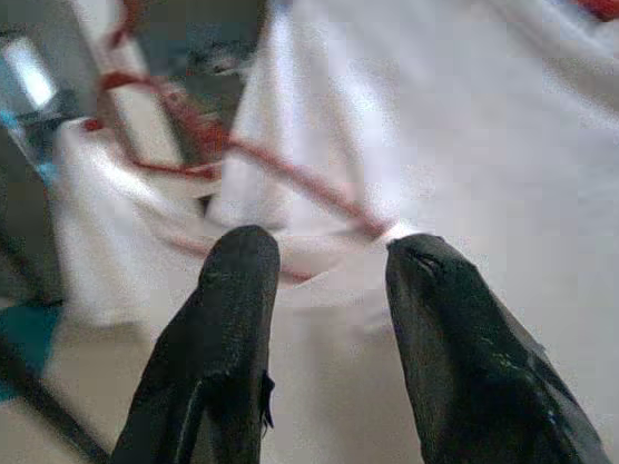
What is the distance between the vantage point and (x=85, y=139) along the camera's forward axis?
11.39 inches

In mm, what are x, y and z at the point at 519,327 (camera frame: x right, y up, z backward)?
(31, -14, -68)

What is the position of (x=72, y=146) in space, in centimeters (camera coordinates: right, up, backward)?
(-15.9, 5.7, -29.4)

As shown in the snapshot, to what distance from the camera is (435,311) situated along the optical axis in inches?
2.85

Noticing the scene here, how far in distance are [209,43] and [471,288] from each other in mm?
865

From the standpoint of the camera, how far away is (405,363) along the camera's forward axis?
0.09 metres

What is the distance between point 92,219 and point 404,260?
304 millimetres

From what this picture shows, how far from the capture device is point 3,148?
919mm

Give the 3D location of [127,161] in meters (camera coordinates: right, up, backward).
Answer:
(-0.121, 0.046, -0.295)

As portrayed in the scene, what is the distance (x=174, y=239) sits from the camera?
0.999ft

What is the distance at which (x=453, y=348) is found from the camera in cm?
6.6

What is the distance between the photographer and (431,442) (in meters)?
0.07

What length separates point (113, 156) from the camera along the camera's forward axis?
29.1 cm

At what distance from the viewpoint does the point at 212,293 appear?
0.07 metres
